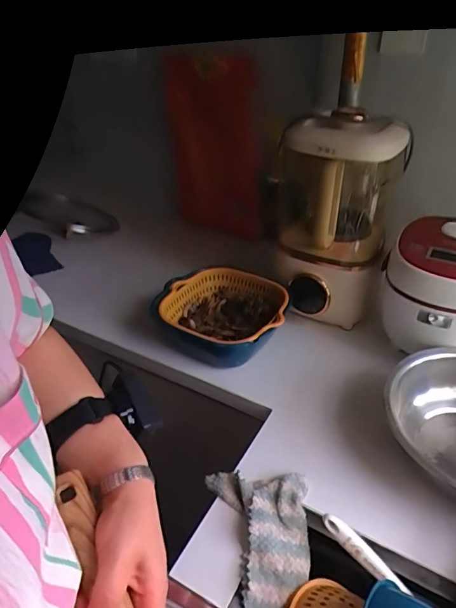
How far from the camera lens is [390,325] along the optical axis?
2.633ft

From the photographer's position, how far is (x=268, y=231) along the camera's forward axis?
1.095m

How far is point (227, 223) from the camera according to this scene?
3.978 ft

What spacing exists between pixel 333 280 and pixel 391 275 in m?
0.132

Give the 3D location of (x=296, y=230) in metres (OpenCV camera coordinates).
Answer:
(0.148, -0.159, 0.941)

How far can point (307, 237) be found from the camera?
2.988ft

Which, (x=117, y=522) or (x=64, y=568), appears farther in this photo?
(x=117, y=522)

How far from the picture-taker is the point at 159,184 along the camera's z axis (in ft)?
4.507

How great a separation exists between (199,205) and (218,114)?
1.018ft

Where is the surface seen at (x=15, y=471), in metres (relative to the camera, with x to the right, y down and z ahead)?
(-0.135, 0.106, 0.277)

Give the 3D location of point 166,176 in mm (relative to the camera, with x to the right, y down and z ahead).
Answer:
(-192, -394, 1347)

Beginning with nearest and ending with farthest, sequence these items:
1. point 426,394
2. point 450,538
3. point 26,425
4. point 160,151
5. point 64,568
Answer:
1. point 26,425
2. point 64,568
3. point 450,538
4. point 426,394
5. point 160,151

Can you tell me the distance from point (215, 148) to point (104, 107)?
1.758 ft

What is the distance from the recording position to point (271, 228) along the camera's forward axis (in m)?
1.074

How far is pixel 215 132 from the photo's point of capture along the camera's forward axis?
1024 mm

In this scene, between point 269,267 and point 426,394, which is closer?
point 426,394

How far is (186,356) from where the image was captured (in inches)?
34.35

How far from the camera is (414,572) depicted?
0.542 metres

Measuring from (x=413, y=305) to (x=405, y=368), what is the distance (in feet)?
0.348

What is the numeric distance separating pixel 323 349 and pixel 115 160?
96.6cm

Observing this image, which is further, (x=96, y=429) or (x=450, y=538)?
(x=450, y=538)

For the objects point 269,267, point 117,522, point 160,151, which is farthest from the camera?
point 160,151

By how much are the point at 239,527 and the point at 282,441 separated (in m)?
0.226
